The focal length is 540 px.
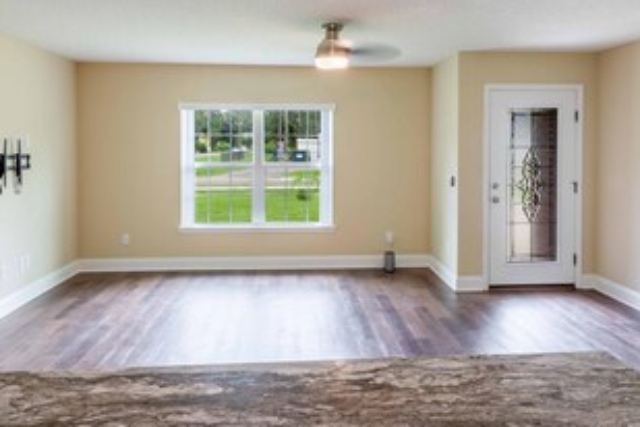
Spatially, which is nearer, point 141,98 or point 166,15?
point 166,15

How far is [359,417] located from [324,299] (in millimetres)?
4333

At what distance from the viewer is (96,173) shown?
20.6ft

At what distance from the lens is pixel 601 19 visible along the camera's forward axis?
3942 mm

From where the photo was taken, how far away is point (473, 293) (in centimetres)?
553

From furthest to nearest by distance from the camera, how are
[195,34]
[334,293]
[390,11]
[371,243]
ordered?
[371,243]
[334,293]
[195,34]
[390,11]

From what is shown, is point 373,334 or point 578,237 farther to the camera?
point 578,237

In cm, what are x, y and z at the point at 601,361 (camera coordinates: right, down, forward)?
(64, 33, 125)

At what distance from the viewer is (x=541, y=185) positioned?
5.60 m

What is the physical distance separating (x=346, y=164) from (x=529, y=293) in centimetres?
243

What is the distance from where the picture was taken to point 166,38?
4.64 meters

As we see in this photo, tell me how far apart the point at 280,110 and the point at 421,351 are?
345cm

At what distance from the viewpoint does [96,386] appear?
3.70 feet

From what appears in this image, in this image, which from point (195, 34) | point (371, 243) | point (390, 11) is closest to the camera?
point (390, 11)

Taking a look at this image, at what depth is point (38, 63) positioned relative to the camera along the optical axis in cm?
521

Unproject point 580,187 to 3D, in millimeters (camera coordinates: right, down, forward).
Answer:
(2695, -291, 5539)

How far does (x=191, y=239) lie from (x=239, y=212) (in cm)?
63

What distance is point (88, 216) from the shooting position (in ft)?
20.8

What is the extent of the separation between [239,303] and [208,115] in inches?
95.5

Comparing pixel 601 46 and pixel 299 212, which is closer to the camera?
pixel 601 46

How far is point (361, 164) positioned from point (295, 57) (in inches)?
62.0

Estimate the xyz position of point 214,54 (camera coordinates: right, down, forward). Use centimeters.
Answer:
(-109, -165, 544)

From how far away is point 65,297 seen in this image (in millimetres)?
5394
